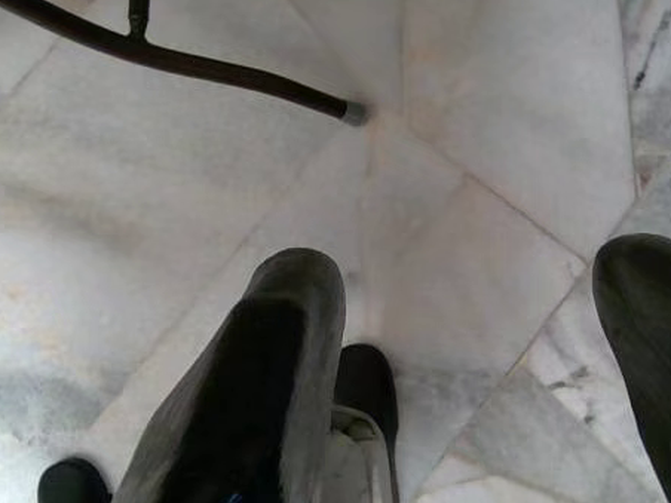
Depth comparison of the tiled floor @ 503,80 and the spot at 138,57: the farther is the tiled floor @ 503,80.
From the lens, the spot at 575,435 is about 612 millimetres away.
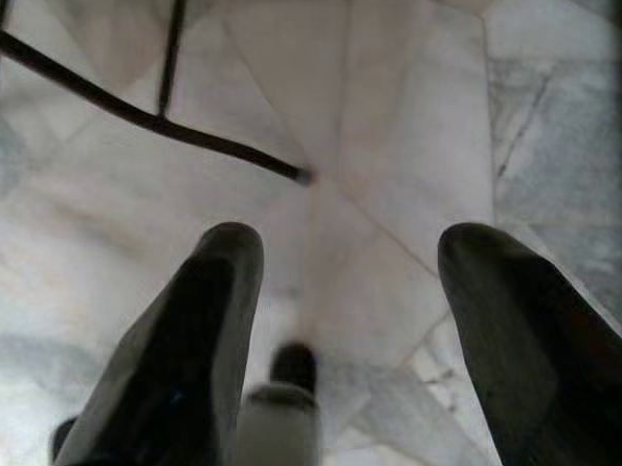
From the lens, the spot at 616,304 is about 662 millimetres away.
